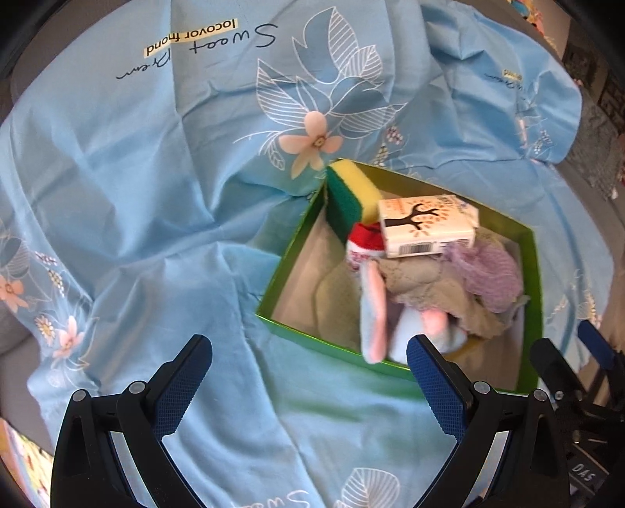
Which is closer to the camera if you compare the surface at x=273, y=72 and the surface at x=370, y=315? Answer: the surface at x=370, y=315
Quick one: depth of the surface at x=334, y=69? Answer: 19.2 centimetres
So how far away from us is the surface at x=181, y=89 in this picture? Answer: 16.0 centimetres
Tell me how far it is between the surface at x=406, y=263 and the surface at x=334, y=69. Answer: 21.4 centimetres
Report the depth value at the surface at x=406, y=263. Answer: 17.0 centimetres
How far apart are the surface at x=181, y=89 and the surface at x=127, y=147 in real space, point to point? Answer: 8.3 centimetres
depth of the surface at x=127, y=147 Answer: 17.5 centimetres
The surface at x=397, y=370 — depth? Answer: 16.4 centimetres
